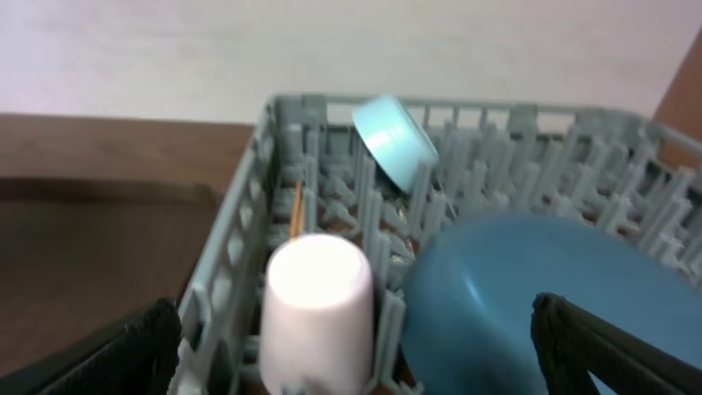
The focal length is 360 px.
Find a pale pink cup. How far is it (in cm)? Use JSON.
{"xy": [315, 354], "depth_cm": 18.2}
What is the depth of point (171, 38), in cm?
53.4
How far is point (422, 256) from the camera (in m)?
0.24
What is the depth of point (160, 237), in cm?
35.9
